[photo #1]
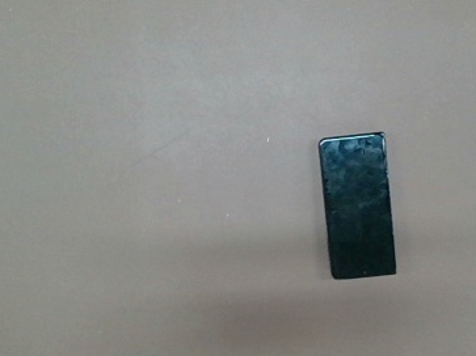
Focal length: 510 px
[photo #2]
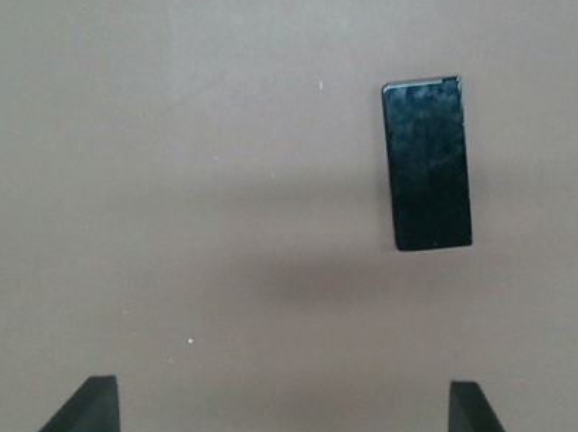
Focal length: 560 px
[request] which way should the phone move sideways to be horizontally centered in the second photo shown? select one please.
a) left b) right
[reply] a
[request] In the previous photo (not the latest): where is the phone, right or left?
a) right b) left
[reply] a
